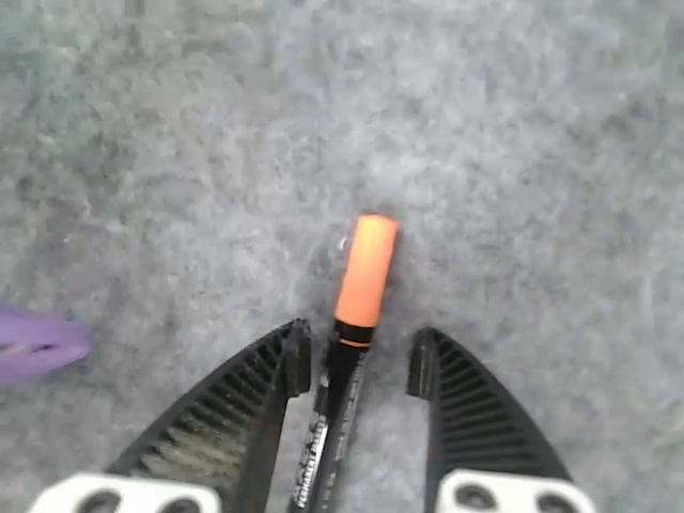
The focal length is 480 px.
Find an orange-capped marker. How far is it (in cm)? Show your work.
Pixel: (363, 273)
Endpoints: (354, 325), (379, 215)
Apparent size = sqrt((379 - 354)^2 + (325 - 215)^2) = 113 px
Actual size: about 2.7 cm
Distance from the camera = focal length * actual size / apparent size = 480 * 2.7 / 113 = 11.5 cm
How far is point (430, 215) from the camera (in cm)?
11.9
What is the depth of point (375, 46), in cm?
11.6
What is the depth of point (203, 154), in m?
0.120
